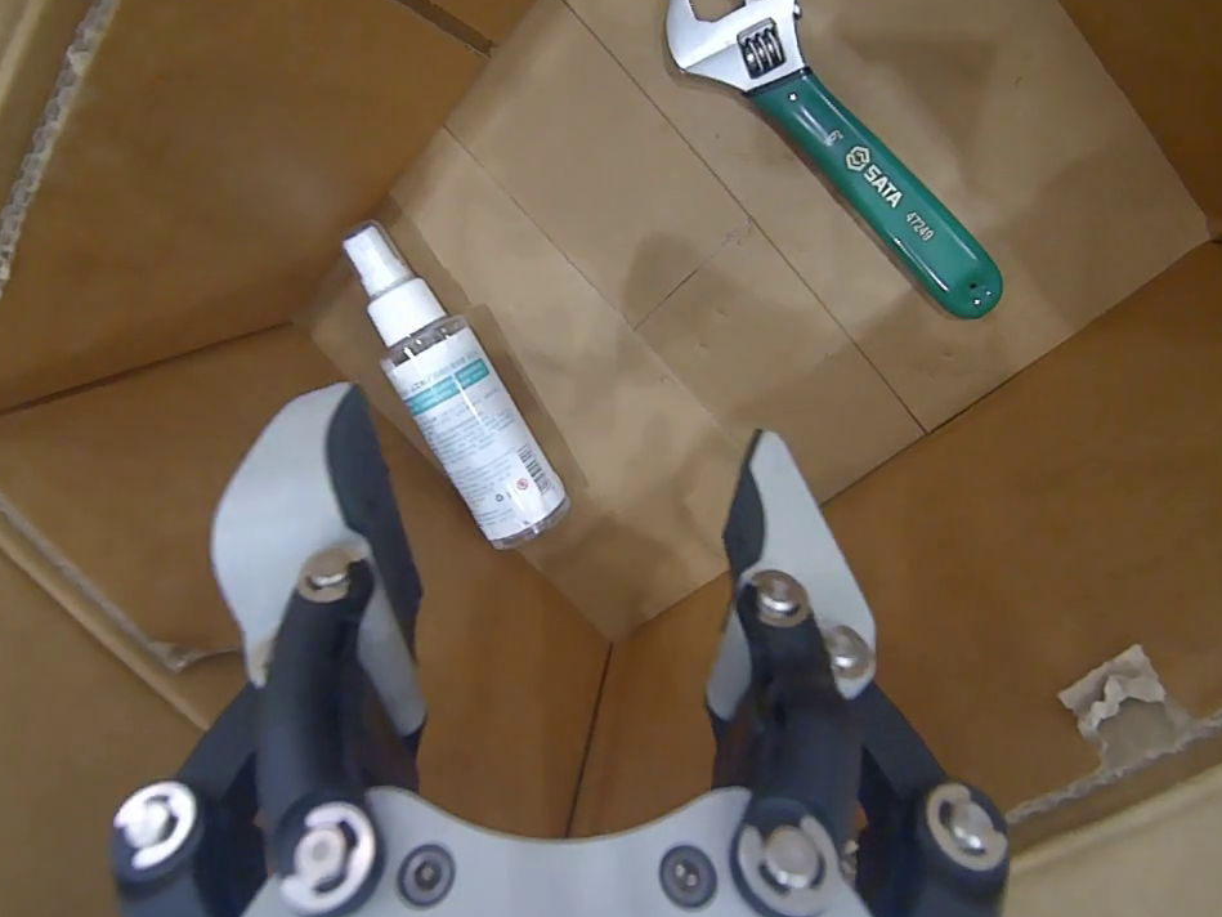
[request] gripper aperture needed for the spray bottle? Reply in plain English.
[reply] To fit around the spray bottle, the fingers should spread 3.7 cm.
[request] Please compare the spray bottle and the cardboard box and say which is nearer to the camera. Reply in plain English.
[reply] Of the spray bottle and the cardboard box, the camera is closer to the cardboard box.
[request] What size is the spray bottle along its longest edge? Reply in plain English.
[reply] The estimated length of the spray bottle is 14.0 cm.
